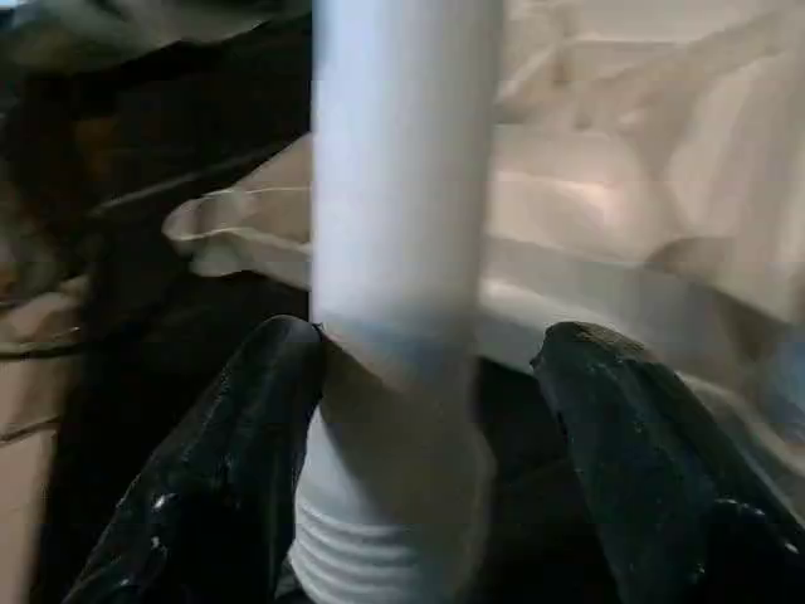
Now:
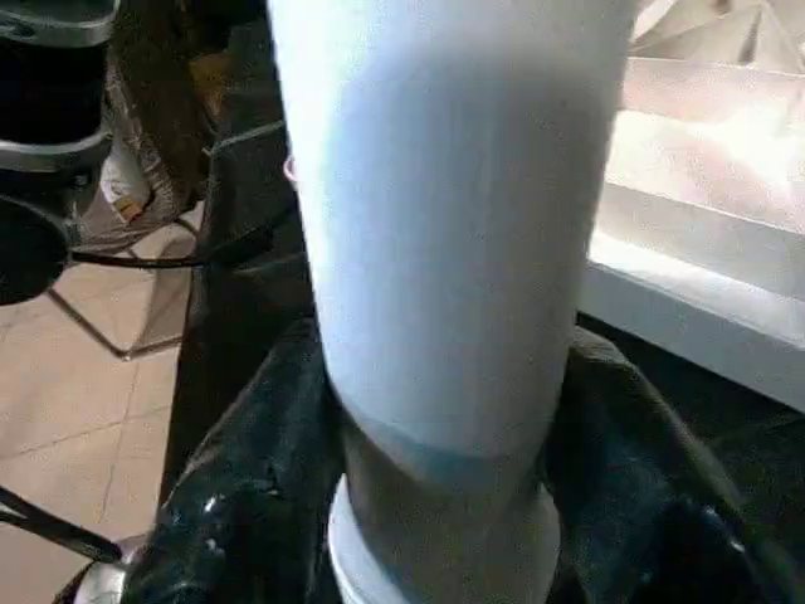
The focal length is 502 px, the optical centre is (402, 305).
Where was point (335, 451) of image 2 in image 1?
on the gripper
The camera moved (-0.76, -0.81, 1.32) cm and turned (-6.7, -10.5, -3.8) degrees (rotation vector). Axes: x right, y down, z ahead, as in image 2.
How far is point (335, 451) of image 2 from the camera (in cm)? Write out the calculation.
In image 1: it moves with the camera, so can't triangulate
Depth ≈ 7.2 cm
